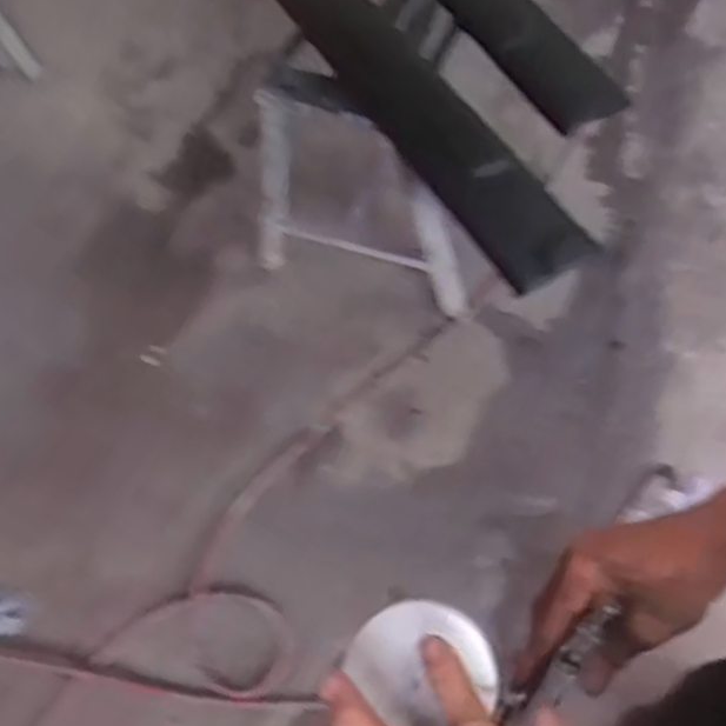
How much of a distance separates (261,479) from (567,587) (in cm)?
102.7

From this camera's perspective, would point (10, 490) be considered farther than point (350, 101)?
Yes

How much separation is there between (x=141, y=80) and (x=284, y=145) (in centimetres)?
74.9

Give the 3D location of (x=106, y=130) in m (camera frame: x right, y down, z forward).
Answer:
(-0.566, -0.515, 1.839)

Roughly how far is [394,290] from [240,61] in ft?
2.355

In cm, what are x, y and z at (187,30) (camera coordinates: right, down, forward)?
(-43.0, -81.7, 202.7)

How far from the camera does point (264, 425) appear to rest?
1.547m

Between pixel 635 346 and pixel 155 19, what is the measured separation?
138.7 cm

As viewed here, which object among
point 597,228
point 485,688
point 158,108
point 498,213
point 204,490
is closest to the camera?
point 485,688

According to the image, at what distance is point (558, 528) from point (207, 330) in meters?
0.761

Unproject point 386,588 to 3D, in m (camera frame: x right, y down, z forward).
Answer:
(0.040, 0.380, 1.418)

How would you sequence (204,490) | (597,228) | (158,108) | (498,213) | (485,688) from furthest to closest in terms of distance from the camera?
(158,108) → (597,228) → (204,490) → (498,213) → (485,688)

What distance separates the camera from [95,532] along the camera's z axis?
1.447 metres

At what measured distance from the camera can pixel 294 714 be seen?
128.6cm

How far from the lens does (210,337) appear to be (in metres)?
1.638

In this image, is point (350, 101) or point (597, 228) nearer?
point (350, 101)

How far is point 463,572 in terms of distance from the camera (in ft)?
4.683

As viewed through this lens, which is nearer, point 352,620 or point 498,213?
point 498,213

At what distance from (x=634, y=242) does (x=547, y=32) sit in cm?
53.6

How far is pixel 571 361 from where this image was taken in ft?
4.982

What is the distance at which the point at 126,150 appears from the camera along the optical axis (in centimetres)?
183.8

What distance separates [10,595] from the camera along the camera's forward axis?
4.674 ft

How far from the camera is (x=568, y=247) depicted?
1137 mm
